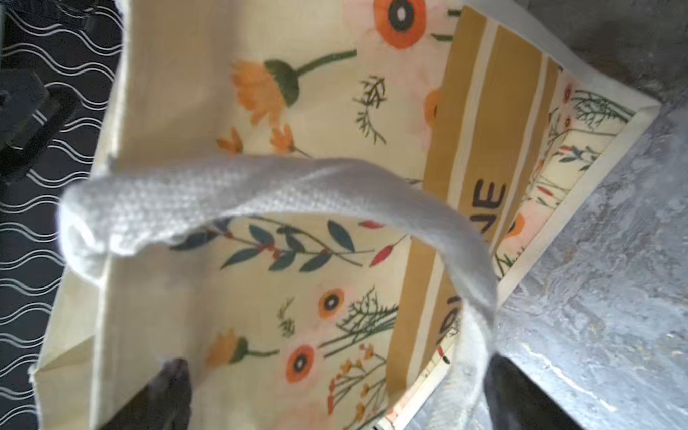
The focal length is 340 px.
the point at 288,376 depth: 5.1 in
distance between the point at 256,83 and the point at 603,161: 10.2 in
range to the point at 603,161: 9.6 in
